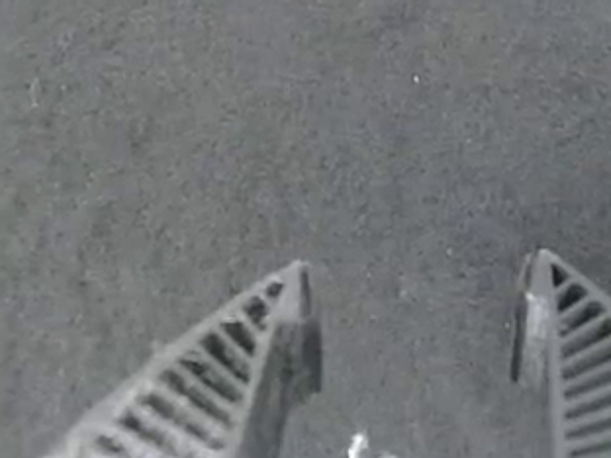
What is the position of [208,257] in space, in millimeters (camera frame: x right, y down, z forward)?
(-22, 7, 212)

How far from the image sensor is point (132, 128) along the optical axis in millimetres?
230

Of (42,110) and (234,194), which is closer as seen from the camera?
(234,194)

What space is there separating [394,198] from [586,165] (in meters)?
0.04

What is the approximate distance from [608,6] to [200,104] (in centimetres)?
10.4

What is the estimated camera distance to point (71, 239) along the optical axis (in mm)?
223

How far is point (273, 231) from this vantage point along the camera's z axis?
0.21 metres

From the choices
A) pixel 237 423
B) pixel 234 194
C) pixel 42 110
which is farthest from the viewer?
pixel 42 110

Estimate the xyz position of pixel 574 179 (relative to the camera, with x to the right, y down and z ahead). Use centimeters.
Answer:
(6.1, -1.1, 19.5)

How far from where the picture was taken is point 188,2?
240 mm

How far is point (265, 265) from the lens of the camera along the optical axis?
20.7 cm

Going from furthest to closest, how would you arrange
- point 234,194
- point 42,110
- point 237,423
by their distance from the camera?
point 42,110 > point 234,194 > point 237,423

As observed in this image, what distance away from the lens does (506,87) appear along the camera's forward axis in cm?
20.8

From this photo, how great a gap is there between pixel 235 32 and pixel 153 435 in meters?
0.15

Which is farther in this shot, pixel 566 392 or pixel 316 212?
pixel 316 212

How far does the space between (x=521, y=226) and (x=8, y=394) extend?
4.79 inches

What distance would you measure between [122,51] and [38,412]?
9.3cm

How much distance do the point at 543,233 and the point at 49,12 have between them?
0.15 m

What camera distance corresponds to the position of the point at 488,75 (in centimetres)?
21.0

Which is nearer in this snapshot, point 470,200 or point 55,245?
point 470,200

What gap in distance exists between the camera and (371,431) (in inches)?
7.41

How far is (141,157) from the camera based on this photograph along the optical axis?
226 millimetres

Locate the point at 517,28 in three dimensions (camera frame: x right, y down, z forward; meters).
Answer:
(0.052, -0.049, 0.212)
